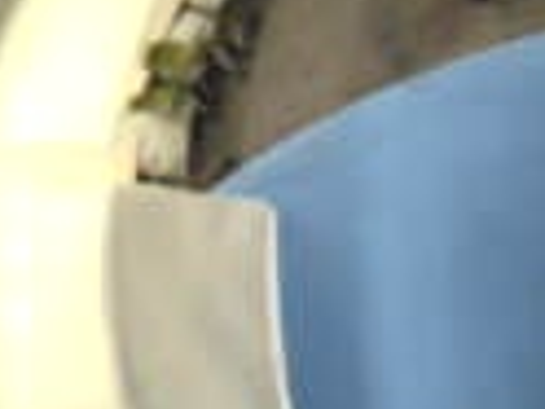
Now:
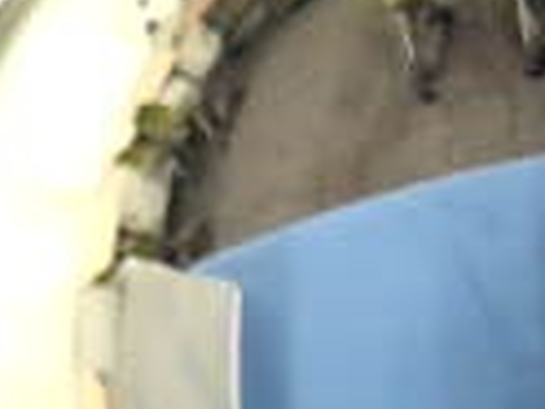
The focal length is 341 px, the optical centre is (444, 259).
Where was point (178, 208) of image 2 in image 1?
[200, 145]
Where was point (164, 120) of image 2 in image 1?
[178, 59]
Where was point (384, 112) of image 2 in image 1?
[428, 13]
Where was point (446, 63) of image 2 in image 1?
out of view
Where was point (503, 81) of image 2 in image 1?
out of view
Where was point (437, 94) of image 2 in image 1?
out of view
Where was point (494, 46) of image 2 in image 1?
out of view
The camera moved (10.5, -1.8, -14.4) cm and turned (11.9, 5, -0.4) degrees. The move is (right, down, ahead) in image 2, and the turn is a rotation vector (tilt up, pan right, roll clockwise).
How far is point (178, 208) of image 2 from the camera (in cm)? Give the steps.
Match in image 1: (200, 145)
Lens distortion: too large to triangulate
Estimated depth ≈ 228.5 cm
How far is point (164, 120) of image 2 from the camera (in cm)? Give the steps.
Match in image 1: (178, 59)
Lens distortion: too large to triangulate
Estimated depth ≈ 182.4 cm
